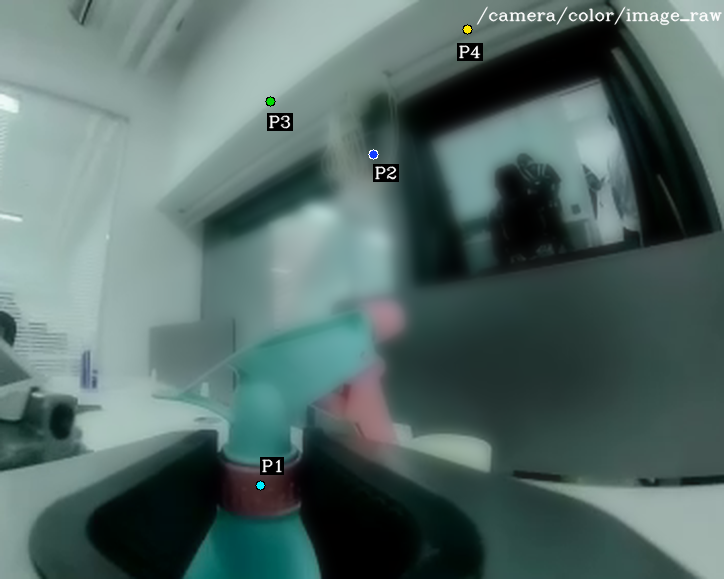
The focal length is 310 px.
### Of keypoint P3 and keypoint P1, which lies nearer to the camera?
keypoint P1

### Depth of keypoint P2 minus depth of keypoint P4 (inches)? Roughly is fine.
11

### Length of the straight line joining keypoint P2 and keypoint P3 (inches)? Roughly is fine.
16

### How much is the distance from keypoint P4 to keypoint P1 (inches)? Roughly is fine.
44

